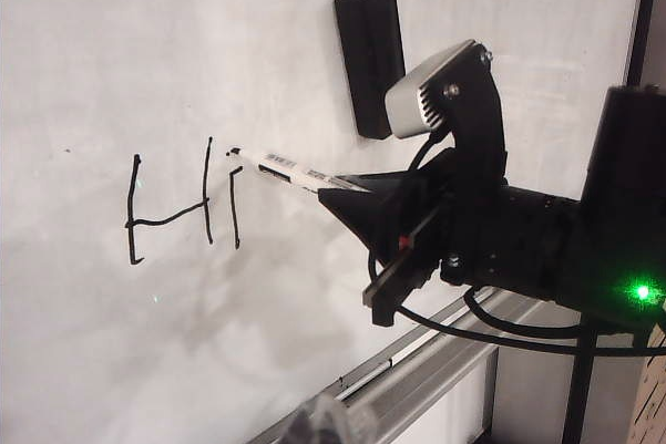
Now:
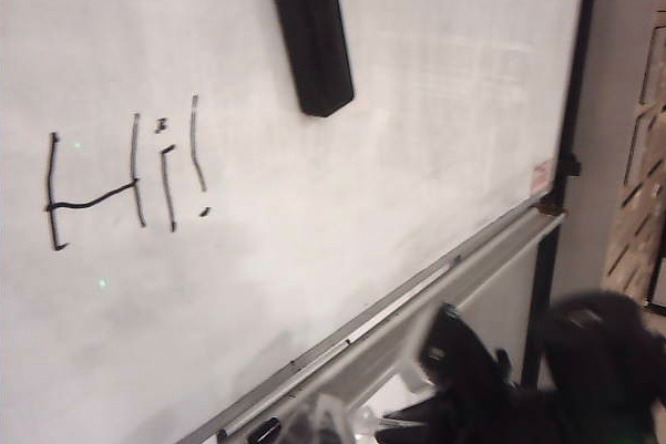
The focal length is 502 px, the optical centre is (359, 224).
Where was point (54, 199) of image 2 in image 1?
[134, 217]
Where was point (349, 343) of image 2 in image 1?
[392, 362]
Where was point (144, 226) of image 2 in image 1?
[212, 243]
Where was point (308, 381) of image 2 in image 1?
[354, 398]
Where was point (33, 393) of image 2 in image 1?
[105, 399]
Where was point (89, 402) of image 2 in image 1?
[154, 409]
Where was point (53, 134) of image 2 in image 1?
[137, 156]
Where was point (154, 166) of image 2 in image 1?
[223, 186]
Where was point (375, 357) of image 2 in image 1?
[422, 377]
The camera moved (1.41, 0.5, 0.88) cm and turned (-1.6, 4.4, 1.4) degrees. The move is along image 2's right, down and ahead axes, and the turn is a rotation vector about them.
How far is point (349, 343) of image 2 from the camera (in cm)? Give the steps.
Same point in image 1: (392, 362)
Lens distortion: small
Corrected for the turn = (392, 362) rotated by (1.6, -4.4, -1.4) degrees = (356, 346)
Shift in x = 356 - 349 = 7 px, too small to triangulate
Depth by eye ≈ 62.6 cm
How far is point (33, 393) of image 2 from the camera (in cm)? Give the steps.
Same point in image 1: (105, 399)
Lens distortion: small
Corrected for the turn = (105, 399) rotated by (1.6, -4.4, -1.4) degrees = (62, 397)
Shift in x = 62 - 33 = 29 px
Pixels from centre = 62 - 359 = -297 px
Depth = (focal length × move right - pixels from centre × move ahead) / shift = (502 × 1.41 - (-297) × 0.88) / 29 = (707.82 - (-261.36)) / 29 = 969.18 / 29 = 33.4 cm
